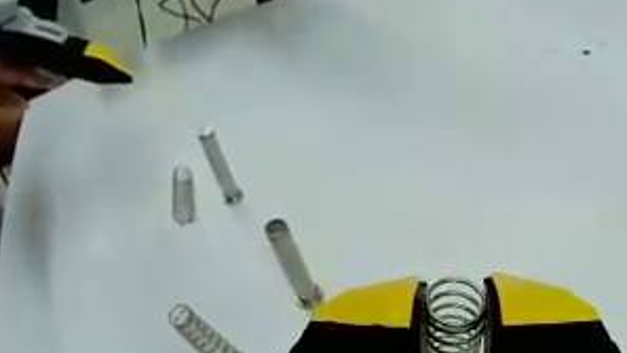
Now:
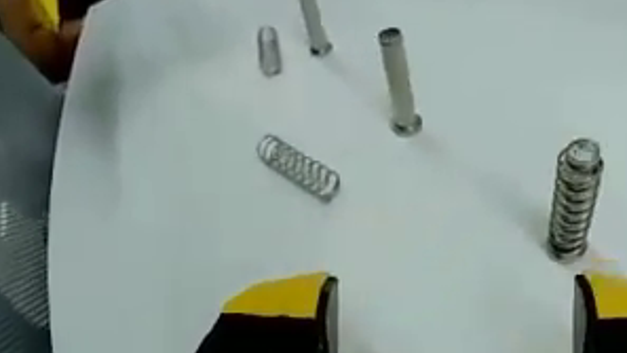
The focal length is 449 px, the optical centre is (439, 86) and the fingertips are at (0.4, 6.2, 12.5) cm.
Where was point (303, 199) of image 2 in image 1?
out of view
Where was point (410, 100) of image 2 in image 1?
[307, 280]
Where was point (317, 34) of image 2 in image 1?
[228, 184]
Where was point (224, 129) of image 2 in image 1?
[142, 283]
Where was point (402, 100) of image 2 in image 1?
[299, 281]
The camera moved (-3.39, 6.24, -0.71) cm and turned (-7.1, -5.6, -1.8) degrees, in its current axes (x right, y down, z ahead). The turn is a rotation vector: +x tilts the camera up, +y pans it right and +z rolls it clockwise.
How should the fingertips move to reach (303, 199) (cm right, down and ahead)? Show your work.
Same point in image 1: out of view, so can't triangulate
Estimated depth ≈ 20.6 cm
Right of the camera ≈ -6.6 cm
Down from the camera ≈ 5.5 cm
Offset = (right, down, depth) - fingertips = (-6.6, 5.5, 20.6) - (0.4, 6.2, 12.5) = (-7.0, -0.7, 8.1) cm
Between the fingers? no
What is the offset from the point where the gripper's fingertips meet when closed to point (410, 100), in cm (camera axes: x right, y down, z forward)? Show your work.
Same point in image 1: (307, 280)
Lens distortion: too large to triangulate
Estimated depth ≈ 23.0 cm
Right of the camera = (x - centre x) * depth / focal length = (410 - 439) * 23.0 / 449 = -1.5 cm
Down from the camera = (y - centre y) * depth / focal length = (100 - 86) * 23.0 / 449 = 0.7 cm
Offset = (right, down, depth) - fingertips = (-1.5, 0.7, 23.0) - (0.4, 6.2, 12.5) = (-1.9, -5.5, 10.5) cm
Between the fingers? no
